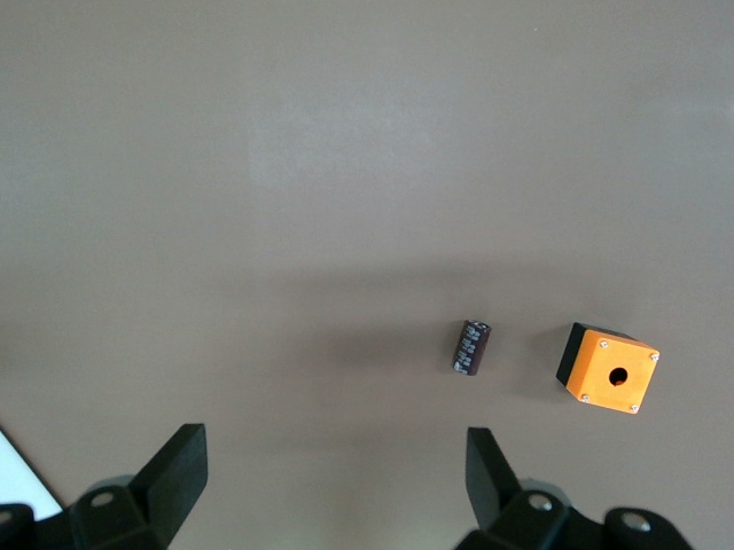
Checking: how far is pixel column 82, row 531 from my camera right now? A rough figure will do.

0.10 metres.

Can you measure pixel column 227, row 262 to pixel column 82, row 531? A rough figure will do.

0.46 metres.

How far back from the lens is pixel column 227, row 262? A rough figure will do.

0.54 metres.

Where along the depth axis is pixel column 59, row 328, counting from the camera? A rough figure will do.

0.56 metres.

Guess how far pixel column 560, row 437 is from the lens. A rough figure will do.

0.58 metres.

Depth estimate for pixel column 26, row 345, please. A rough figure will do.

0.56 metres.

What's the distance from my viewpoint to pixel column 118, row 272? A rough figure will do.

0.54 metres.

